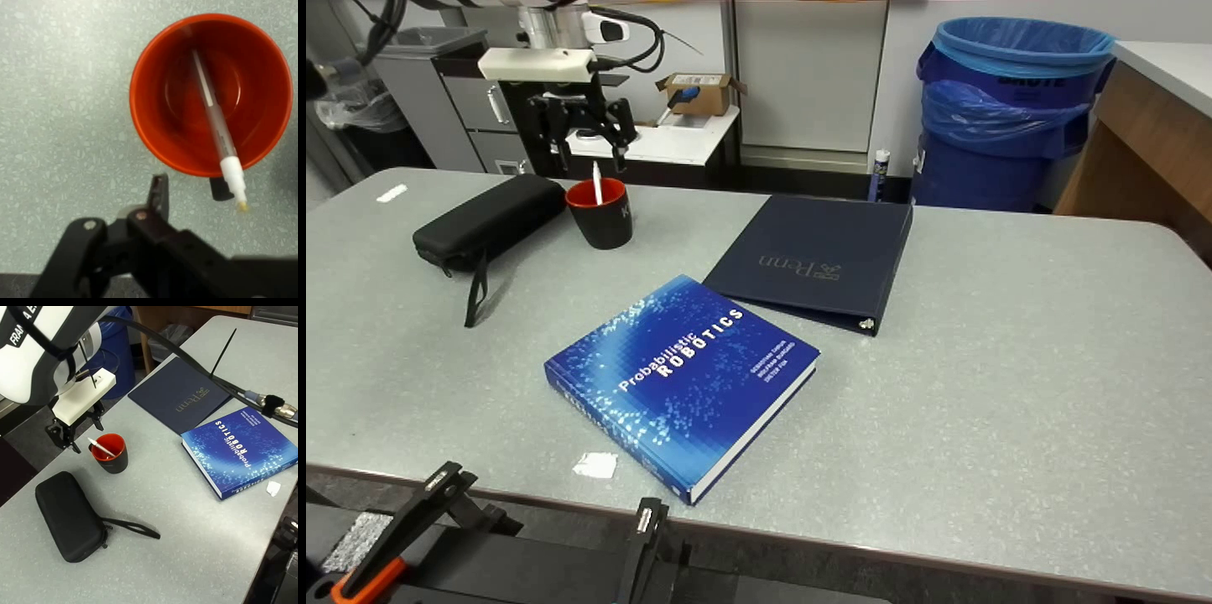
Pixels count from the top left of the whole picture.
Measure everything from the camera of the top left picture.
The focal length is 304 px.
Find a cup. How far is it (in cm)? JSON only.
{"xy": [264, 91], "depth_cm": 19.2}
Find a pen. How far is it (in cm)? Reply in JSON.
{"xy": [233, 172], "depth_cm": 16.4}
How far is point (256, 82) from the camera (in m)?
0.203
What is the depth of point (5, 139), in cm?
26.1
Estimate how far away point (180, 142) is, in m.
0.209
